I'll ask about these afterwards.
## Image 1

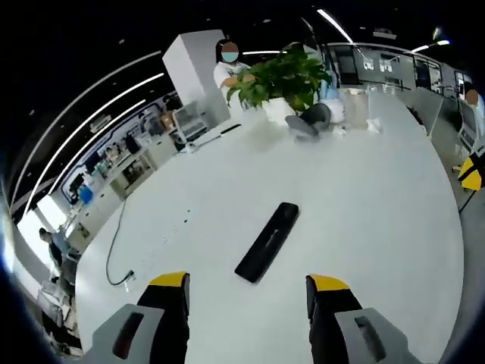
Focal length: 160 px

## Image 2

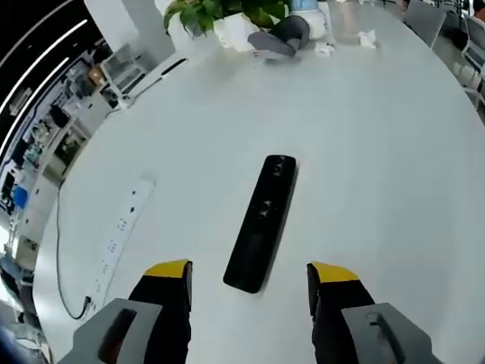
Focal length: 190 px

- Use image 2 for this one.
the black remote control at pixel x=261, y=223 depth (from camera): 185 millimetres
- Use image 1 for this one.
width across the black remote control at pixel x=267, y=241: 41 millimetres
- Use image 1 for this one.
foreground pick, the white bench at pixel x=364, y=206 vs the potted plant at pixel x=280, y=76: The white bench
